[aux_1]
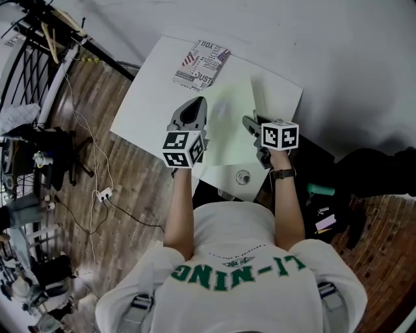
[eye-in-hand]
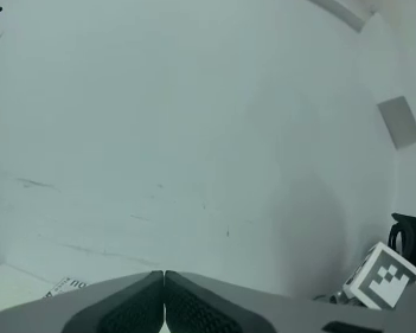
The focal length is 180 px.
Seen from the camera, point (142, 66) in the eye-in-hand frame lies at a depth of 18 inches.
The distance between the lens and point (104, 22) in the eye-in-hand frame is 18 inches.
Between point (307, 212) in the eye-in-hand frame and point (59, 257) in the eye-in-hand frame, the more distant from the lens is point (307, 212) in the eye-in-hand frame.
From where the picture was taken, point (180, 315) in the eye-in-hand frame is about 3 inches away.
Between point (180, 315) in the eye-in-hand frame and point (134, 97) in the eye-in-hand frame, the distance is 19 inches.
